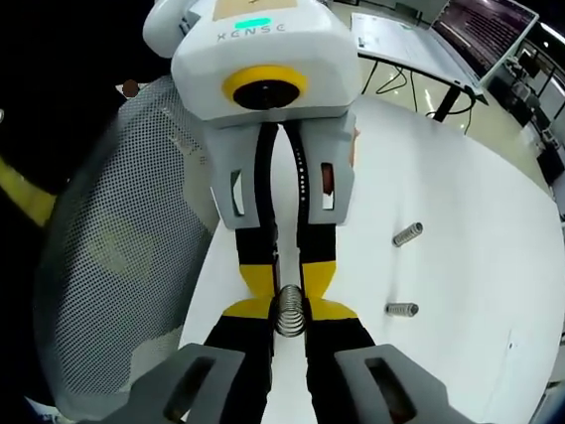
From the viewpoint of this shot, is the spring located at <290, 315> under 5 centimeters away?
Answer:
Nope
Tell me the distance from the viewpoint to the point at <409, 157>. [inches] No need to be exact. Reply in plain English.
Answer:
The distance between the lens and the point at <409, 157> is 12 inches.
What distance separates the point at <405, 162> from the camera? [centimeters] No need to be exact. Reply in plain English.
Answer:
Seen from the camera, the point at <405, 162> lies at a depth of 31 centimeters.
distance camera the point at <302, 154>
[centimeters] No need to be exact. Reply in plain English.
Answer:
Relative to the camera, the point at <302, 154> sits at a depth of 11 centimeters.
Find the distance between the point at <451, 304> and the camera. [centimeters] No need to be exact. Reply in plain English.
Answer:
The range from the camera to the point at <451, 304> is 21 centimeters.
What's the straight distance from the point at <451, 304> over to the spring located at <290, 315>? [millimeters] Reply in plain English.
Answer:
Measured in 3D, the distance from the point at <451, 304> to the spring located at <290, 315> is 271 millimeters.
